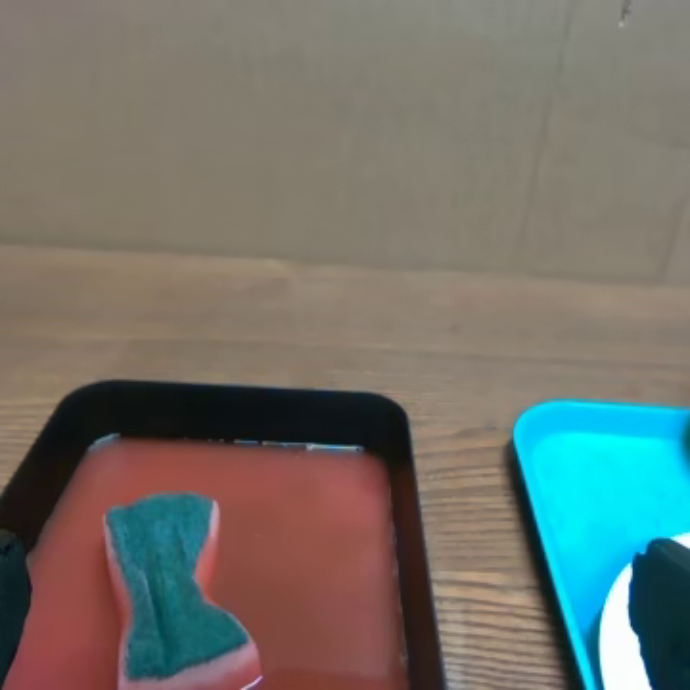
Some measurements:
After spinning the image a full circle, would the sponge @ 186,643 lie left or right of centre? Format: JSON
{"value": "left"}
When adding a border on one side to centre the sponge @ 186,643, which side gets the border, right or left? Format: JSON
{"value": "left"}
